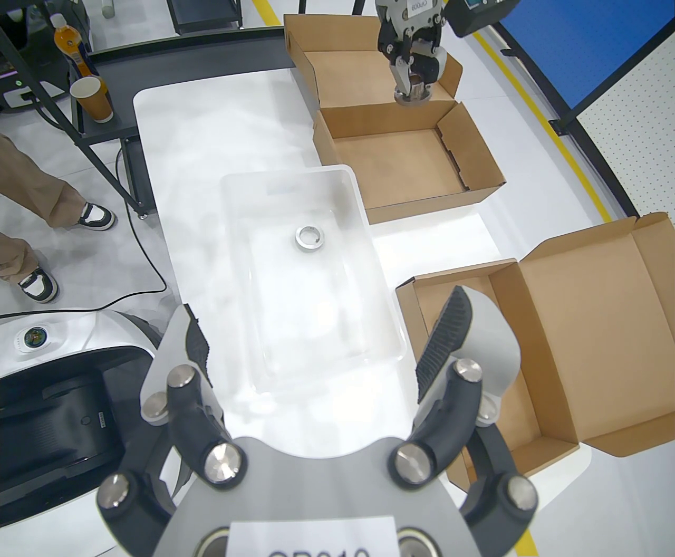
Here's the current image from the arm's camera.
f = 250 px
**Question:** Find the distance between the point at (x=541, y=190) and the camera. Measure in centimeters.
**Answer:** About 134.1 centimeters from the camera.

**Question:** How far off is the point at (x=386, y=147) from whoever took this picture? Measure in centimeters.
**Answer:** Its depth is about 53.1 centimeters.

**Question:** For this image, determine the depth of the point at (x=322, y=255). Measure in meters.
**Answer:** I'd say 0.440 meters.

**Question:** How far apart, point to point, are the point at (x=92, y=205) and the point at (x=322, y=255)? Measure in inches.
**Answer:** The distance is about 43.0 inches.

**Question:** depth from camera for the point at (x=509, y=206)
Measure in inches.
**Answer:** 49.9 inches from the camera.

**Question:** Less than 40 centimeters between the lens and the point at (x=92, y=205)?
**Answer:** No.

